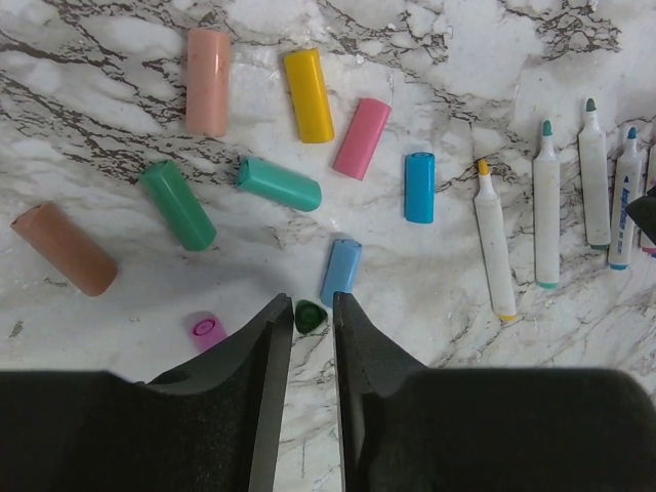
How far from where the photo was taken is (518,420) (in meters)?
0.032

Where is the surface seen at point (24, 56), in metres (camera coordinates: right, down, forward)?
(-0.082, -0.052, 0.106)

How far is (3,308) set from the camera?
125 mm

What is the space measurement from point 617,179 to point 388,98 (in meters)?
0.192

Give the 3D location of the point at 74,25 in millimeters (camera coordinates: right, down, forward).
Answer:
(-70, -61, 108)

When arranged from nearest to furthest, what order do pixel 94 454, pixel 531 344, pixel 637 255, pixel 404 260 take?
1. pixel 94 454
2. pixel 404 260
3. pixel 531 344
4. pixel 637 255

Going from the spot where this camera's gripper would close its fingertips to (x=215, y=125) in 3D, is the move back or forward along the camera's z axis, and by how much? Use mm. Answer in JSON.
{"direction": "back", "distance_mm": 24}

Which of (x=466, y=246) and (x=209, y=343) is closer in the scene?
(x=209, y=343)

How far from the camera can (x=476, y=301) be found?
0.796ft

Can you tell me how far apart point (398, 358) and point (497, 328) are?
20.7 cm

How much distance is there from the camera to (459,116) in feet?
0.597

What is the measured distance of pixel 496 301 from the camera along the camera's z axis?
0.799 feet

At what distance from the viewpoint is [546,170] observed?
21.4 cm

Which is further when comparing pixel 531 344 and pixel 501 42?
pixel 531 344

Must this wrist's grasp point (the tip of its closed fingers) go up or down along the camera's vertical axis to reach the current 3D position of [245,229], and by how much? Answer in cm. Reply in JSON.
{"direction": "up", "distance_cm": 2.7}

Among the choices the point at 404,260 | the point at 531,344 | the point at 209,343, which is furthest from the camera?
the point at 531,344

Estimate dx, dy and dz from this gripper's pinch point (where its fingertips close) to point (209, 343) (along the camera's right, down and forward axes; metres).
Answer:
(-0.042, 0.019, 0.013)

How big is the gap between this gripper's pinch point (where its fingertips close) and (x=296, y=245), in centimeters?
2.9

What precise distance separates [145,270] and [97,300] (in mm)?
19

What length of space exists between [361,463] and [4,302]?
4.86 inches

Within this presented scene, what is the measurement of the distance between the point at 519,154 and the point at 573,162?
50 mm

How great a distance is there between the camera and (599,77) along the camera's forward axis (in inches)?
8.55

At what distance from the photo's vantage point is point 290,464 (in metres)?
0.220

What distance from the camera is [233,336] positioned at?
9.9 centimetres

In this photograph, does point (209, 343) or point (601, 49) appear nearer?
point (209, 343)

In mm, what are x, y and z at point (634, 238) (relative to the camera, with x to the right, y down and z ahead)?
(237, -10, 311)

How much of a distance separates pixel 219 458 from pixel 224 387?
11 mm
